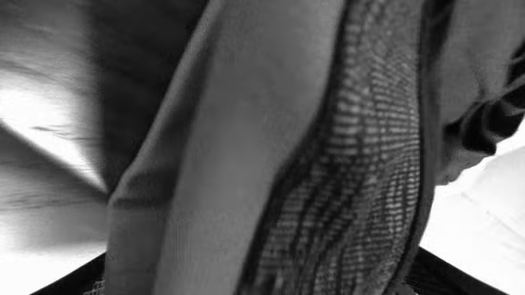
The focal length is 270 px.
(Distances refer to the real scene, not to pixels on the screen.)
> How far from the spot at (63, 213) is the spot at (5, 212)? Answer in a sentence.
The direct distance between the spot at (5, 212) and the spot at (63, 213) works out to 0.011 m.
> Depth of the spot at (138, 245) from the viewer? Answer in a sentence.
In this image, the depth of the spot at (138, 245) is roughly 0.077 m.
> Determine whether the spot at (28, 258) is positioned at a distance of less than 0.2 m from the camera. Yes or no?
yes
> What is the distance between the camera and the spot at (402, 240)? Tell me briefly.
The spot at (402, 240) is at a depth of 0.073 m.
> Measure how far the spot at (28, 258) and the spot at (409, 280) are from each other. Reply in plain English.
Straight-line distance, the spot at (28, 258) to the spot at (409, 280): 0.105 m.
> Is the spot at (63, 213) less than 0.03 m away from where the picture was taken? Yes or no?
no
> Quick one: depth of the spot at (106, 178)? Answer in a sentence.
From the lens, the spot at (106, 178) is about 0.070 m away.
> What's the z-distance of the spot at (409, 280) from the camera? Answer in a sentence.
The spot at (409, 280) appears at a camera distance of 0.070 m.
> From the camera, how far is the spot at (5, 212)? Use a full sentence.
The distance from the camera to the spot at (5, 212) comes out to 0.062 m.
